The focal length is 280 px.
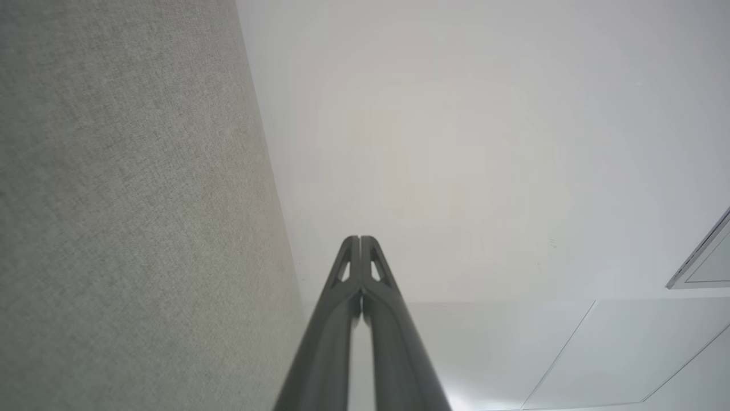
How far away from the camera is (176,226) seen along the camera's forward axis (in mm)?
183

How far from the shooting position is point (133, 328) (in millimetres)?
149

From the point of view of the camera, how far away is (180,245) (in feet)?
0.614

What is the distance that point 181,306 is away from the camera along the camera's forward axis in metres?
0.187

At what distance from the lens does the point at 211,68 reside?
0.771 ft

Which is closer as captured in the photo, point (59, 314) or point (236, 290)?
point (59, 314)

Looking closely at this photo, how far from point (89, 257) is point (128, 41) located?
0.119 metres

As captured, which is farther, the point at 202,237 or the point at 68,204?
the point at 202,237

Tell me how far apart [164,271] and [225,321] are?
0.096 meters

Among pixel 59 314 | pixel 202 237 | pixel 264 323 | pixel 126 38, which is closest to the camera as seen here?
pixel 59 314

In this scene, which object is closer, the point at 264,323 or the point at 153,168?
the point at 153,168

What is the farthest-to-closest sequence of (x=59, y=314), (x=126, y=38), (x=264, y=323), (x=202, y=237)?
1. (x=264, y=323)
2. (x=202, y=237)
3. (x=126, y=38)
4. (x=59, y=314)

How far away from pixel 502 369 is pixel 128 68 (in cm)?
91.9

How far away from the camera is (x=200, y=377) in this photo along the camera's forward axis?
206 mm

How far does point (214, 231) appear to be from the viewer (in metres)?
0.228

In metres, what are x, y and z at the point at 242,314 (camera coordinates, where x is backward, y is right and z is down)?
(-0.272, -0.123, 0.120)

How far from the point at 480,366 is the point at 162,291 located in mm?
791

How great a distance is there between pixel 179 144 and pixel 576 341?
90.0 cm

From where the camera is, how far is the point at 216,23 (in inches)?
9.70

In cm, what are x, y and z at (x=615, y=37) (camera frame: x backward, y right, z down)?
(-38.2, 36.1, -22.7)

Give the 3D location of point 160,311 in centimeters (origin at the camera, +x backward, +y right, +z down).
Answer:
(-16.8, -12.8, 7.3)

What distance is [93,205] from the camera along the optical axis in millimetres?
129

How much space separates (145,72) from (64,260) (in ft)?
0.372
